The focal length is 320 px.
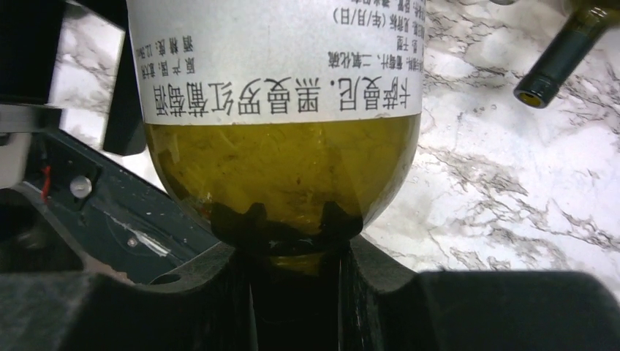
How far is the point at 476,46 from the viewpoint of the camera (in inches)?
13.46

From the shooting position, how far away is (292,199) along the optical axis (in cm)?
8.0

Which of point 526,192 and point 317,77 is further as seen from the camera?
point 526,192

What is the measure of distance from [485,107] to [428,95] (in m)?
0.06

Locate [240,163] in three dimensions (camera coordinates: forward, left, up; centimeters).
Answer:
(7.7, 1.7, 0.3)

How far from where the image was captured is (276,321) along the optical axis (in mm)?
111

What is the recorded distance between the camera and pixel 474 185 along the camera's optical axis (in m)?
0.35

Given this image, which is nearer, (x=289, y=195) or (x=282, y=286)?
(x=289, y=195)

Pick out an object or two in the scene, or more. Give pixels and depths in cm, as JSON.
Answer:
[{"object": "shoulder", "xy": [285, 175], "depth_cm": 7.8}]

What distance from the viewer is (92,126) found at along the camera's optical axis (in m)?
0.42

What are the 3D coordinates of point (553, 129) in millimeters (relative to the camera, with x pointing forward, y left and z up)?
(333, -257, 51)

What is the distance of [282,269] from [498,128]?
0.33 meters

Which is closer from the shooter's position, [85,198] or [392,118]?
[392,118]

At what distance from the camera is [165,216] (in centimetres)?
40.5

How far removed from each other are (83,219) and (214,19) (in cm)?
46.0

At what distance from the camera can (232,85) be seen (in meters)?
0.07

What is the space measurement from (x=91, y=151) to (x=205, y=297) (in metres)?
0.45

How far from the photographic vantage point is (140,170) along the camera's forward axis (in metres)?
0.41
